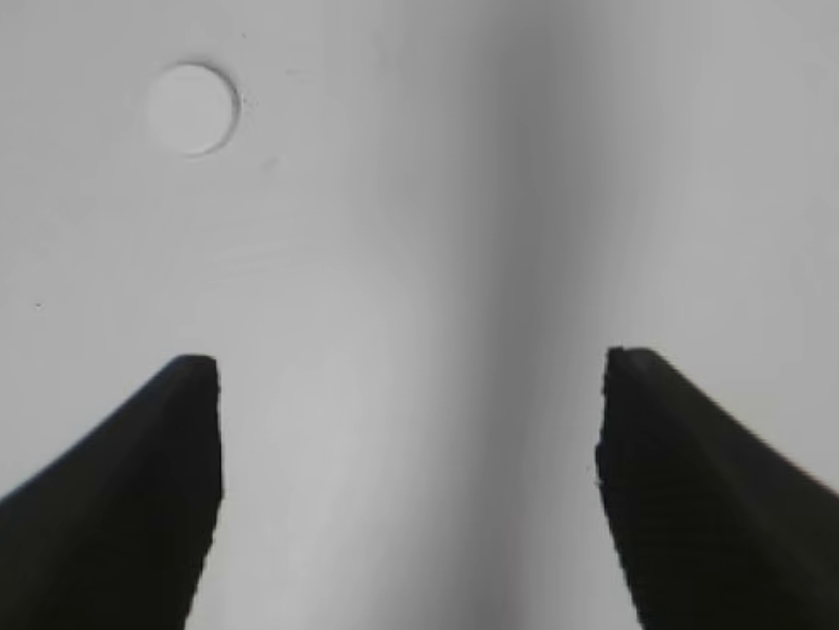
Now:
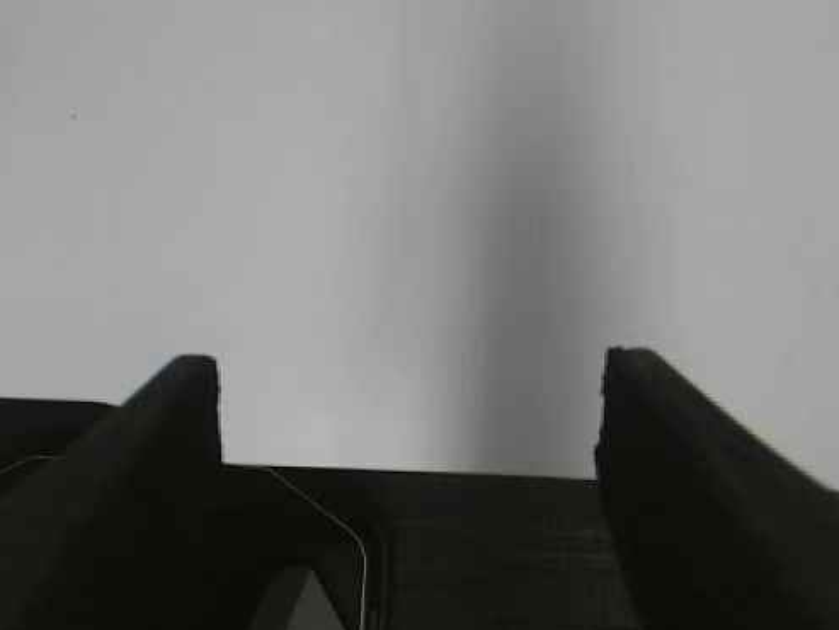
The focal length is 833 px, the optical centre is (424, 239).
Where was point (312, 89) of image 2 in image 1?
[277, 276]
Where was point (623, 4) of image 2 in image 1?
[595, 187]
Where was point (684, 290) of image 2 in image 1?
hidden
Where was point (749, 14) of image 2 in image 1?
[725, 199]
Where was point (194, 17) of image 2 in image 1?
[155, 201]
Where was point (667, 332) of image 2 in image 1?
hidden
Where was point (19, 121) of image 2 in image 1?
out of view
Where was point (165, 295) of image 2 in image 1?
hidden
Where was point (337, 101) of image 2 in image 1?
[303, 288]
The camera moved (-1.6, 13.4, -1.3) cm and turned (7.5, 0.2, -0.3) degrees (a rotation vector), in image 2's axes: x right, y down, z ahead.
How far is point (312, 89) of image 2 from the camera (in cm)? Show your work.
Match in image 1: (277, 276)
Lens distortion: small
Without the rotation = (277, 276) rotated by (-7.5, -0.2, 0.3) degrees = (271, 386)
Parallax in y = 386 - 89 = 297 px
Pixels from centre = 386 - 239 = 147 px
Depth = (focal length * move down - pixels from centre * move ahead) / parallax = (833 * 13.4 - 147 * (-1.3)) / 297 = (11162.2 - (-191.1)) / 297 = 11353.3 / 297 = 38.2 cm
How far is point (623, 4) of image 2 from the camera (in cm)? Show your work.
Match in image 1: (595, 187)
Lens distortion: small
Without the rotation = (595, 187) rotated by (-7.5, -0.2, 0.3) degrees = (592, 297)
Parallax in y = 297 - 4 = 293 px
Pixels from centre = 297 - 239 = 58 px
Depth = (focal length * move down - pixels from centre * move ahead) / parallax = (833 * 13.4 - 58 * (-1.3)) / 293 = (11162.2 - (-75.4)) / 293 = 11237.6 / 293 = 38.4 cm
